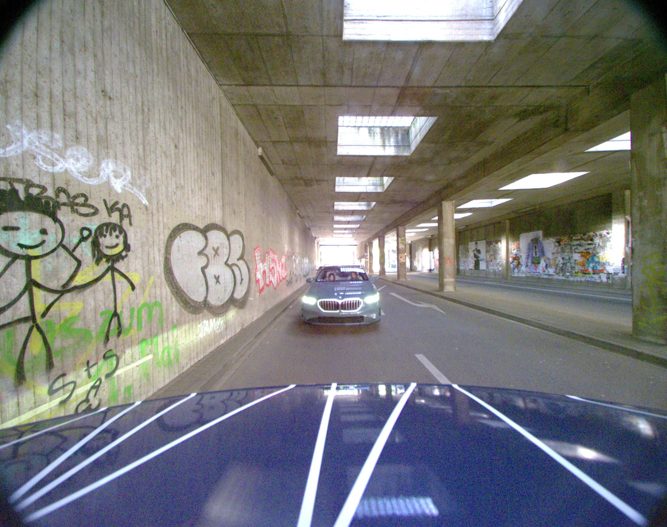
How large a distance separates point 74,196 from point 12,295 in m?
0.87

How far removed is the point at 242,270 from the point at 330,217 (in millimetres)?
11719

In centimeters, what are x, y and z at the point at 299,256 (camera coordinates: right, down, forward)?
(-229, -60, 1540)

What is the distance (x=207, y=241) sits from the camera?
4.01 m

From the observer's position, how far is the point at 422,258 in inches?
1377

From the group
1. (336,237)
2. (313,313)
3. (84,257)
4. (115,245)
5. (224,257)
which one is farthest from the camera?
(336,237)

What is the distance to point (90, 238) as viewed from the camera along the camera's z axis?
208 centimetres

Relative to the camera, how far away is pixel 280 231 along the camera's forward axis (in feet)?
32.0

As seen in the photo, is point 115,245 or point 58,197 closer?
point 58,197

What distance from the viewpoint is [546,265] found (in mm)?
14645

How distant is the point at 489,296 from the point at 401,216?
7.96 meters

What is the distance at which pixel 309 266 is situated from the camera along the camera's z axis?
861 inches

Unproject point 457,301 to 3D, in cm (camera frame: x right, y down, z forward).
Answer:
(456, 130, 870)

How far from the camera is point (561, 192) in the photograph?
11595 mm

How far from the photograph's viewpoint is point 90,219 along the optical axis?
2.07m

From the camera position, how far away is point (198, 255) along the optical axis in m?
3.73

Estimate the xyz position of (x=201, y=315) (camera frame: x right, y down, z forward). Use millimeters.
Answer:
(-2145, 797, 3758)

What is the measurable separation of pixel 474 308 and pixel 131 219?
27.6 ft

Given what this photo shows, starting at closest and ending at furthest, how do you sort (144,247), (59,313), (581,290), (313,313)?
1. (59,313)
2. (144,247)
3. (313,313)
4. (581,290)

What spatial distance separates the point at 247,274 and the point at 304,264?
11.8 meters

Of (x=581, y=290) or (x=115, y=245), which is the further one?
(x=581, y=290)

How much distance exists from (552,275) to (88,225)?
19643 millimetres
